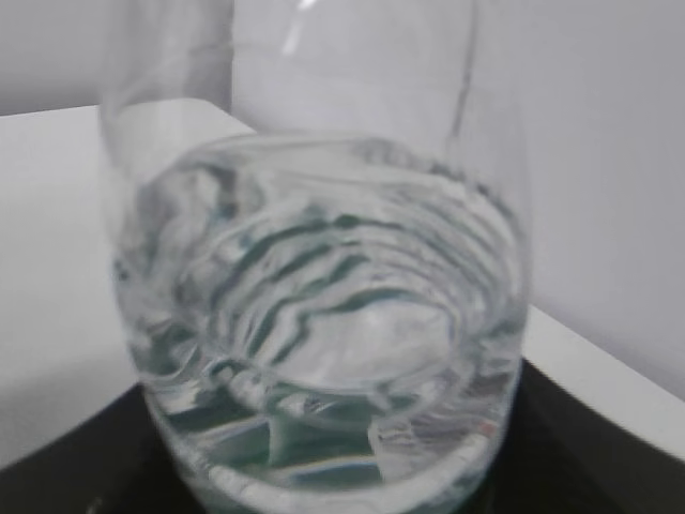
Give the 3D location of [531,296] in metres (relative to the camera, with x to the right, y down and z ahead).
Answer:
(0.141, 0.044, 0.399)

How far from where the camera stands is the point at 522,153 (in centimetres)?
37.0

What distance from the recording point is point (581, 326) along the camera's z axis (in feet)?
1.253

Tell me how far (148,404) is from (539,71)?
0.330m

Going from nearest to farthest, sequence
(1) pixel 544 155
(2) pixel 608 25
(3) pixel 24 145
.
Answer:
(2) pixel 608 25 < (1) pixel 544 155 < (3) pixel 24 145

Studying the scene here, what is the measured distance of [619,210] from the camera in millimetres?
339

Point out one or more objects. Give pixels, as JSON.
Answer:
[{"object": "bottle", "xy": [321, 321]}]

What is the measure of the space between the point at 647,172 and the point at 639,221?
3.1 cm

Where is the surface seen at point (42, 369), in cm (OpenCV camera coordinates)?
(-16.9, 7.4, 29.6)

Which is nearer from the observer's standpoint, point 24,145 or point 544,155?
point 544,155

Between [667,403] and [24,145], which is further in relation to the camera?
[24,145]

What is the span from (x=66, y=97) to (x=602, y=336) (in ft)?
1.986

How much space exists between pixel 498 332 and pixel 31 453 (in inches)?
11.07

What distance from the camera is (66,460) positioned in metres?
0.069

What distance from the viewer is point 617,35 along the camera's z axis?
30.4cm

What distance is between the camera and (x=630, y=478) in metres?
0.063

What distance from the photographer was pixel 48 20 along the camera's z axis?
0.567m

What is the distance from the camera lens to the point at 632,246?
1.115ft
